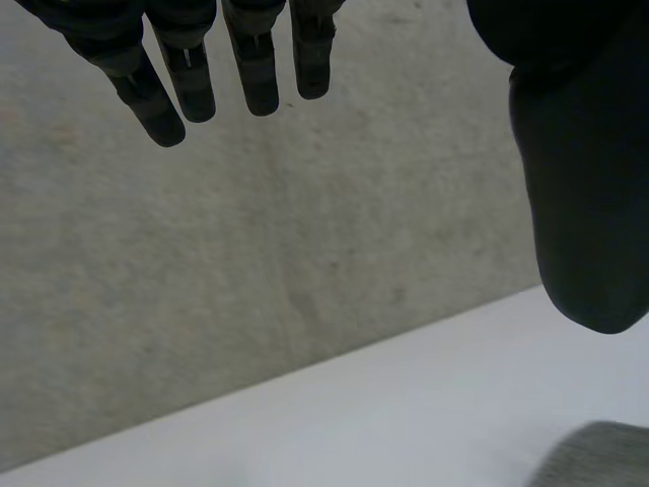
Query: which is nearer, the spot at pixel (244,332) or the spot at pixel (469,384)
Result: The spot at pixel (469,384) is the nearer one.
Query: The grey wall @ (254,255) — depth? [mm]
Result: 621 mm from the camera.
Query: Estimate the distance from the camera to the spot at pixel (212,447). [mm]
Result: Roughly 464 mm.
